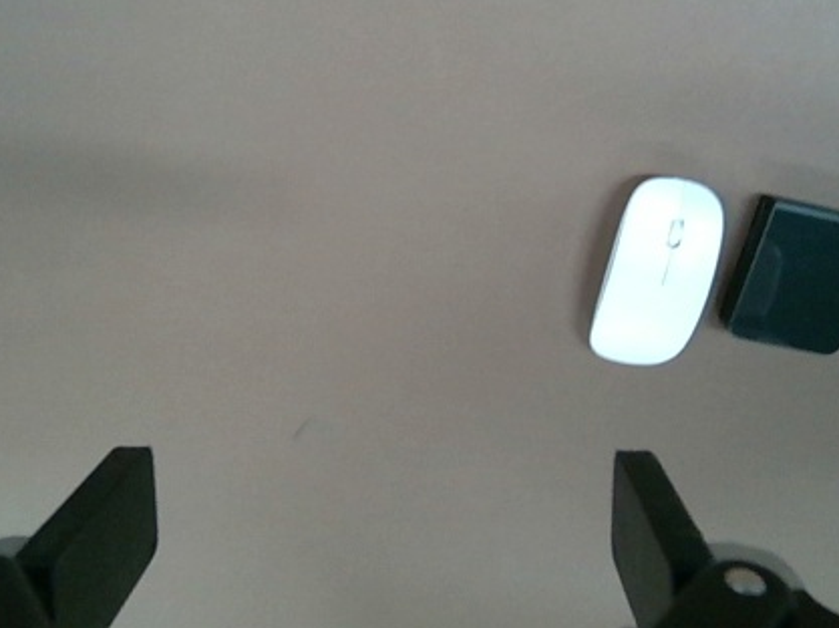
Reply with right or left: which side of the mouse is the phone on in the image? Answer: Right.
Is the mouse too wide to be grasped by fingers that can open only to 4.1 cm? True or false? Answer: True.
